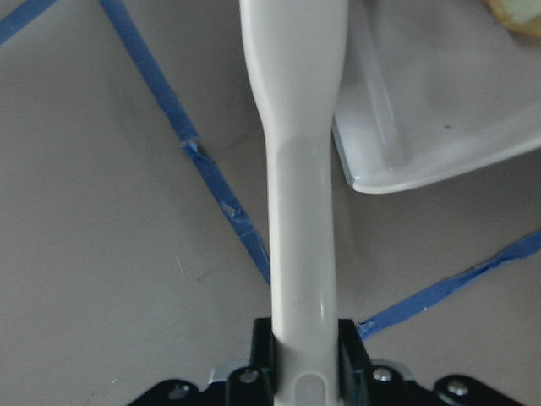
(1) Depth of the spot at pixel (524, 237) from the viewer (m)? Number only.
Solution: 0.191
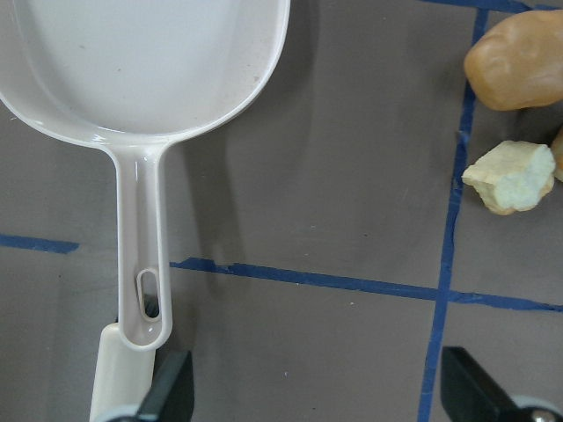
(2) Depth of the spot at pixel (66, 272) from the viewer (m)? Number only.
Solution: 0.337
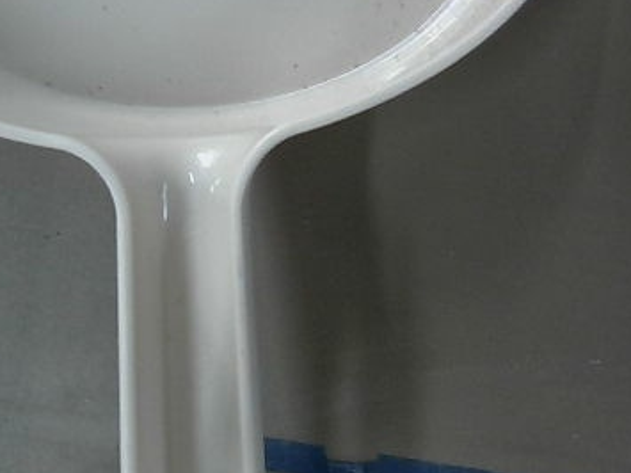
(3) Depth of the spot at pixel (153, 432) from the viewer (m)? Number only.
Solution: 0.176
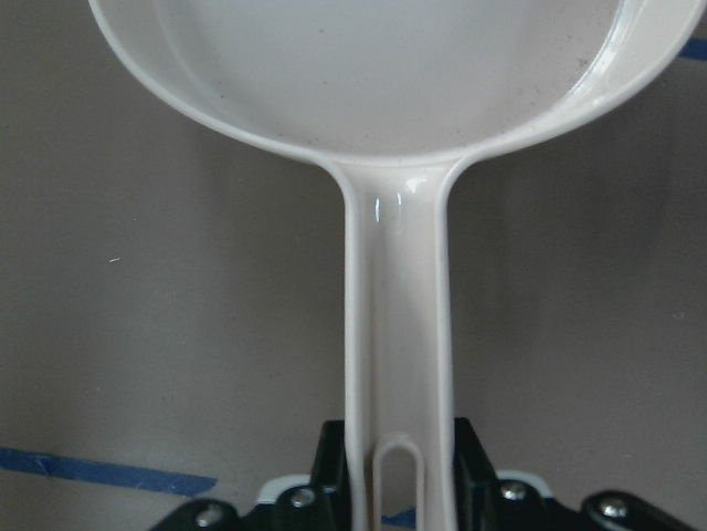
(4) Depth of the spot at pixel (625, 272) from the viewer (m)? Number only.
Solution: 0.236
